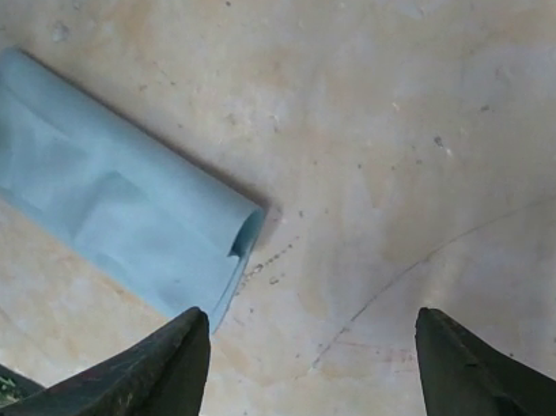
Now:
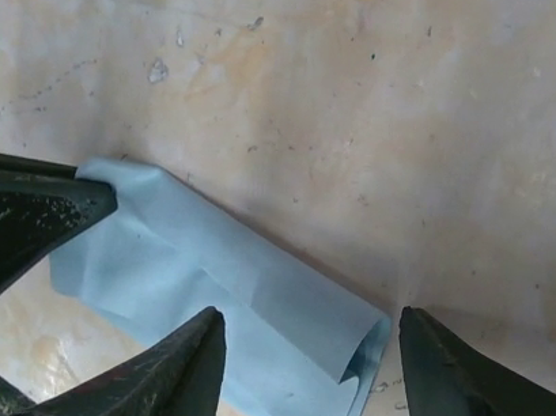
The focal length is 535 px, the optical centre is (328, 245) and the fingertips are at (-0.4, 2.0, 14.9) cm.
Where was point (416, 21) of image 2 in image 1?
out of view
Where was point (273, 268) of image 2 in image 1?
[175, 171]
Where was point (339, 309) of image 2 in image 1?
[225, 202]
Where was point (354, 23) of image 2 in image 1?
out of view
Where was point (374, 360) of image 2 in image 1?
[248, 245]
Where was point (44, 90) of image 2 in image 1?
out of view
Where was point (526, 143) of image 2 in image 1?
[341, 59]
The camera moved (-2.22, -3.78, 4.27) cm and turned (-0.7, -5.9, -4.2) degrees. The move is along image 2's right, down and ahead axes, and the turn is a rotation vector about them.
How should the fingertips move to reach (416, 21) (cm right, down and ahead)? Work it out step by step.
Same point in image 1: out of view, so can't triangulate
Depth ≈ 14.0 cm
Right of the camera = (x − centre x) × depth / focal length = (416 − 328) × 14.0 / 535 = 2.3 cm
Down from the camera = (y − centre y) × depth / focal length = (21 − 245) × 14.0 / 535 = -5.9 cm
From the fingertips = (right, down, depth) − fingertips = (2.3, -5.9, 14.0) − (-0.4, 2.0, 14.9) = (2.7, -7.9, -0.9) cm
Between the fingers? no
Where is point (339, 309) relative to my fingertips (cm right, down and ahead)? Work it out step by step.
Same point in image 1: (225, 202)
Lens distortion: small
Without the rotation = (225, 202) rotated by (0.7, 5.9, 4.2) degrees = (285, 191)
Parallax in y = 191 − 309 = -118 px
Pixels from centre = 191 − 245 = -54 px
Depth = (focal length × move down − pixels from centre × move ahead) / parallax = (535 × (-3.78) − (-54) × 4.27) / (-118) = (-2022.3 − (-230.58)) / (-118) = -1791.72 / (-118) = 15.2 cm
Right of the camera = (x − centre x) × depth / focal length = (339 − 328) × 15.2 / 535 = 0.3 cm
Down from the camera = (y − centre y) × depth / focal length = (309 − 245) × 15.2 / 535 = 1.8 cm
From the fingertips = (right, down, depth) − fingertips = (0.3, 1.8, 15.2) − (-0.4, 2.0, 14.9) = (0.7, -0.2, 0.3) cm
Between the fingers? yes
